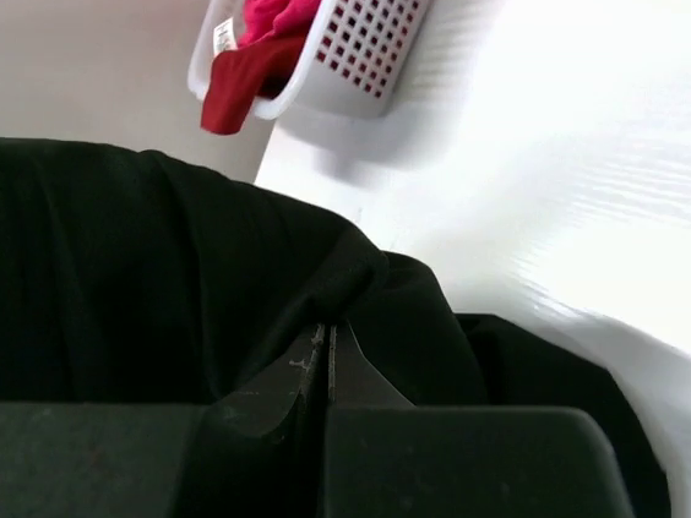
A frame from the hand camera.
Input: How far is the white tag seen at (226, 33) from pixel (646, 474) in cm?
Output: ~42.7 centimetres
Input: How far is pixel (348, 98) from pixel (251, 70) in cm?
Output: ~7.3 centimetres
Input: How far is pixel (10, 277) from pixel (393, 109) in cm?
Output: ~31.8 centimetres
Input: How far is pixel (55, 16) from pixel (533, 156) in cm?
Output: ~48.0 centimetres
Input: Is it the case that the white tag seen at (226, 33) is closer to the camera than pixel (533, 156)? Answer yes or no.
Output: No.
